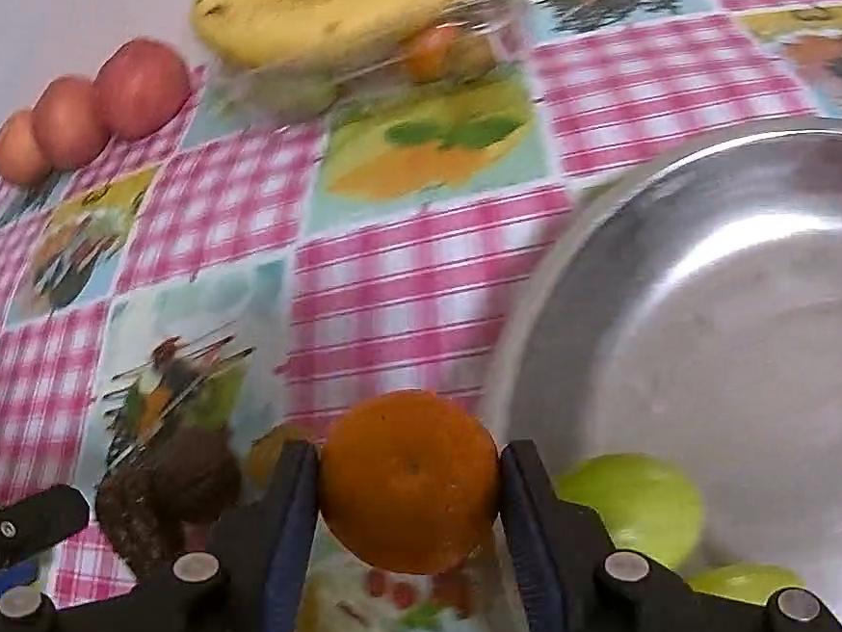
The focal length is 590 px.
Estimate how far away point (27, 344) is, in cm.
32.6
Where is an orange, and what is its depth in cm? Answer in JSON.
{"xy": [407, 466], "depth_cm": 11.0}
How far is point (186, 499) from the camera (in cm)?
19.8
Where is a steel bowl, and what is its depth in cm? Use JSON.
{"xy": [734, 314], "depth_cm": 18.4}
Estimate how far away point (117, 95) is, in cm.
38.6
